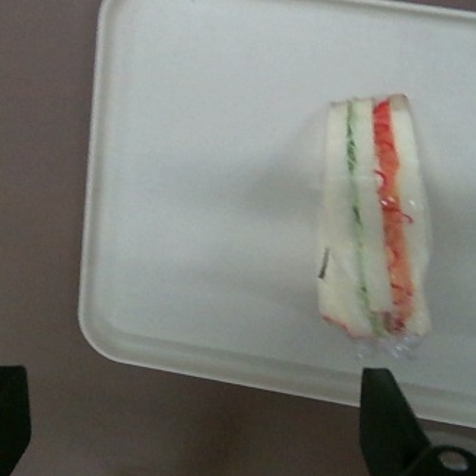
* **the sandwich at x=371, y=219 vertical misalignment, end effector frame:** 1.2 cm up
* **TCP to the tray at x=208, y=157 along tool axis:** 21.7 cm
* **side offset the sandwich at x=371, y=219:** 8.6 cm right
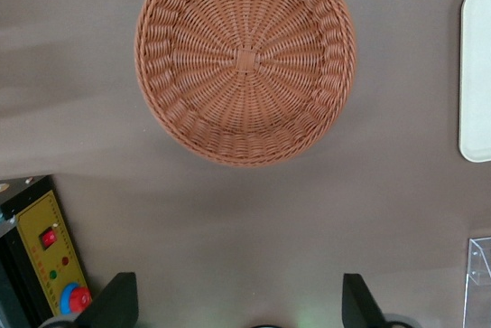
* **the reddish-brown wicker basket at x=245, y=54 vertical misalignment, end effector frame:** 15.3 cm up
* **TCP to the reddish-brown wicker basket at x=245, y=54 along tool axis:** 36.4 cm
